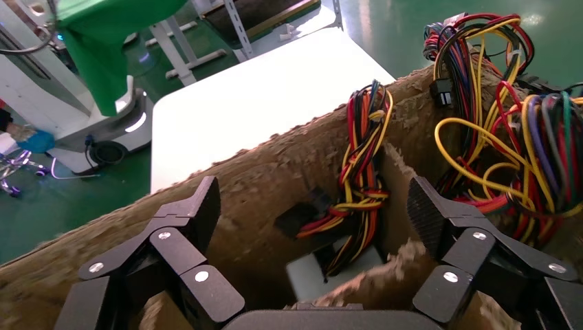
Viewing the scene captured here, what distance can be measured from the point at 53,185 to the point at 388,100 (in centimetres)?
231.7

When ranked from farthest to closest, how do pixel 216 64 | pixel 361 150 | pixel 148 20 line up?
1. pixel 216 64
2. pixel 148 20
3. pixel 361 150

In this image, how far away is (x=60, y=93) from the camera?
60.59 inches

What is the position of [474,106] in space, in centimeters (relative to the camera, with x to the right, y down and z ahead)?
(13.0, -4.4, 21.5)

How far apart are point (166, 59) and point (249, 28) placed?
4.382 feet

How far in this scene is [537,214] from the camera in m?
0.16

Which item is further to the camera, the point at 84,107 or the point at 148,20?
the point at 84,107

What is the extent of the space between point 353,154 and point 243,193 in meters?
0.09

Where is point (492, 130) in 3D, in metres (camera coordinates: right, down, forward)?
(0.128, -0.024, 0.191)

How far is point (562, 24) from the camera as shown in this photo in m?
1.66

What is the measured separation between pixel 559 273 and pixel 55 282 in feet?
0.99

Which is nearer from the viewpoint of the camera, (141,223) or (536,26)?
(141,223)

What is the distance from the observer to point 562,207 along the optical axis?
0.481 feet

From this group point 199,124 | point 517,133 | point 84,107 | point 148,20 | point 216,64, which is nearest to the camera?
point 517,133

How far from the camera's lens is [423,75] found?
234mm

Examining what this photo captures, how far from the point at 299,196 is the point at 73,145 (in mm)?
1850

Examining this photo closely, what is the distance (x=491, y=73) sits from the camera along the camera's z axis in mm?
218

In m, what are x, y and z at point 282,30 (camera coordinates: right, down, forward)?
(-0.059, -0.716, 1.554)

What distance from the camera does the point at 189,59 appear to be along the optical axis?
7.515 ft

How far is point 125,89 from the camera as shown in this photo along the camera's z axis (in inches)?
50.63

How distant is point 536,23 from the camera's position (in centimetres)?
172.2

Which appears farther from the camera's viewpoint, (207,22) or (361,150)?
(207,22)

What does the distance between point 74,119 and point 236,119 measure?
4.486 ft
